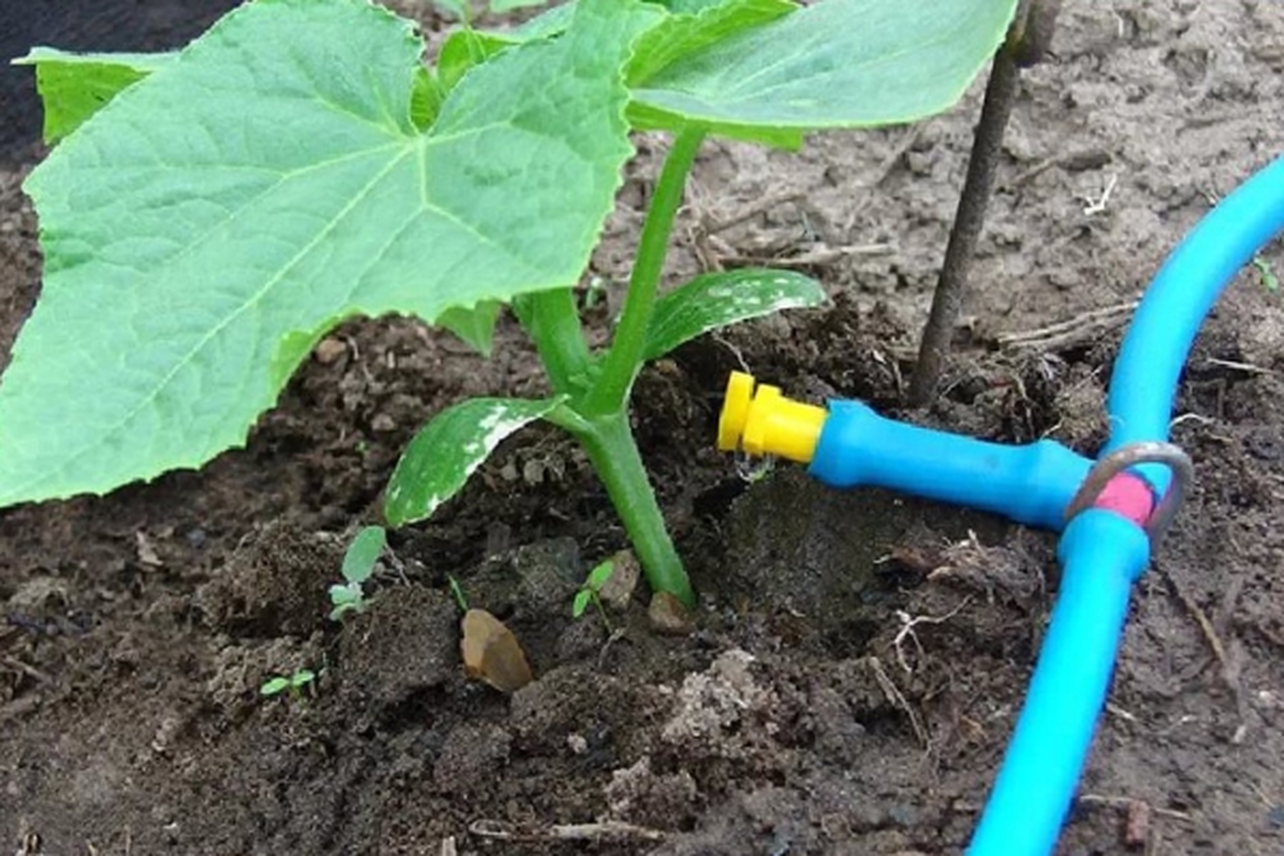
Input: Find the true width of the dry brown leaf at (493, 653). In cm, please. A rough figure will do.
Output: 1 cm
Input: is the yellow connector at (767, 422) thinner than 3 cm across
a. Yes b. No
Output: a.
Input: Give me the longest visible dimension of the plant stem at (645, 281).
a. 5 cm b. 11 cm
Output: a.
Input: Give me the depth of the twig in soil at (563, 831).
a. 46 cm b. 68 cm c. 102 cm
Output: a.
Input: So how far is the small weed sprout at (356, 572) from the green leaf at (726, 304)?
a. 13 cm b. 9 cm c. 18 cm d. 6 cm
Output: b.
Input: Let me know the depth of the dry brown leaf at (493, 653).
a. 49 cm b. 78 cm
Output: a.
